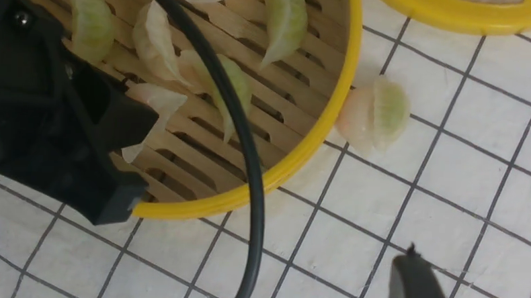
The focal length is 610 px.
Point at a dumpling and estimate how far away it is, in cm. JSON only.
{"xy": [374, 113], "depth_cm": 37.3}
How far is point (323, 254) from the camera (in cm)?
37.6
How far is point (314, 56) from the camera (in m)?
0.376
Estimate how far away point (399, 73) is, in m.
0.391
